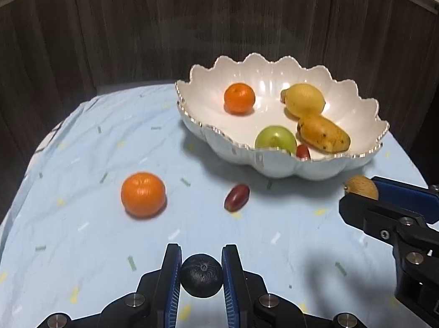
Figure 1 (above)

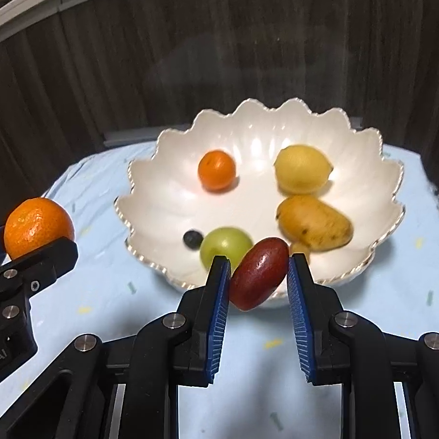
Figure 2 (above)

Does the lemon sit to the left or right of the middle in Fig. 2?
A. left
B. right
B
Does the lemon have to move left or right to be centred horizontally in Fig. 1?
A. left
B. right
A
